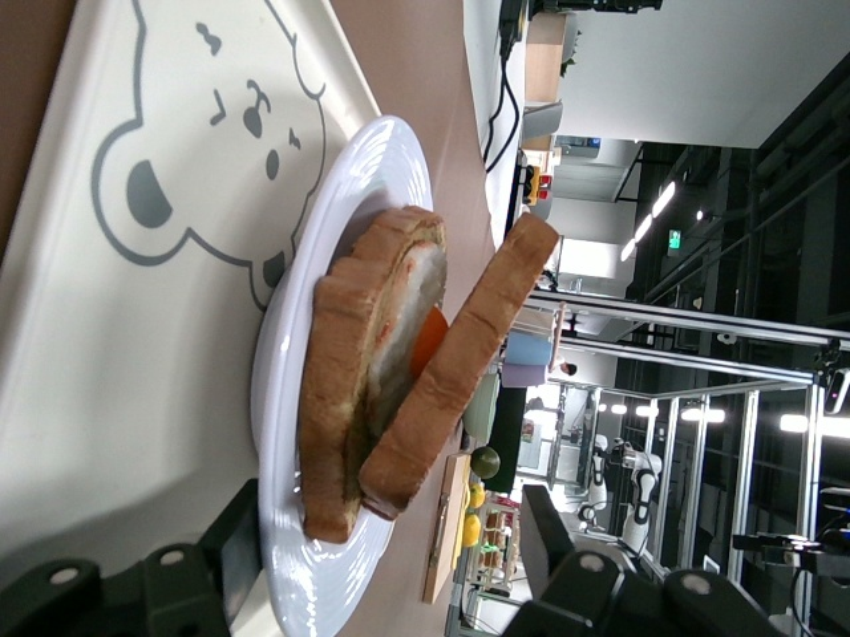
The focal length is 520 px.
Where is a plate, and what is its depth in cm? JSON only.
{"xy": [379, 173], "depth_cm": 20.1}
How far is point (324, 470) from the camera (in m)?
0.18
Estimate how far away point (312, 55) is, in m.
0.20
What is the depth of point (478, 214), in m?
0.80
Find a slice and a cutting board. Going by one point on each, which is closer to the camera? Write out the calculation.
Slice: pixel (396, 467), depth ≈ 16.7 cm
Cutting board: pixel (449, 510), depth ≈ 88.8 cm
Compare the depths: 16.7 < 88.8
Closer: slice
